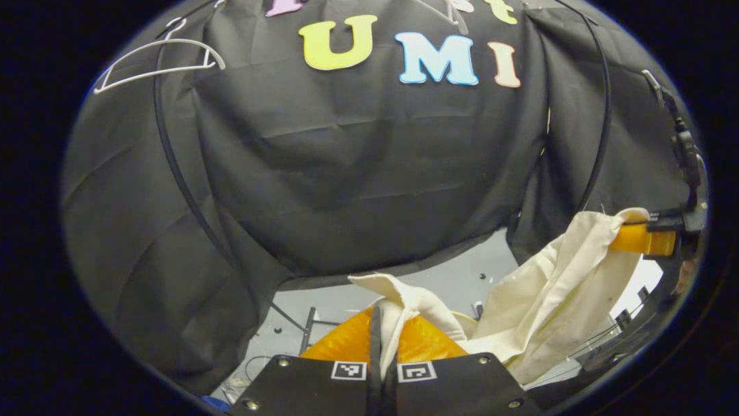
Give me the direct distance from the surface at [350, 251] to the surface at [209, 268].
=> Approx. 27.1 in.
What is the direct line distance between the surface at [313, 145] and the surface at [325, 346]?
=> Approx. 28.2 in.
Which is nearer to us in this shot, the surface at [325, 346] or the surface at [313, 145]?
=> The surface at [325, 346].
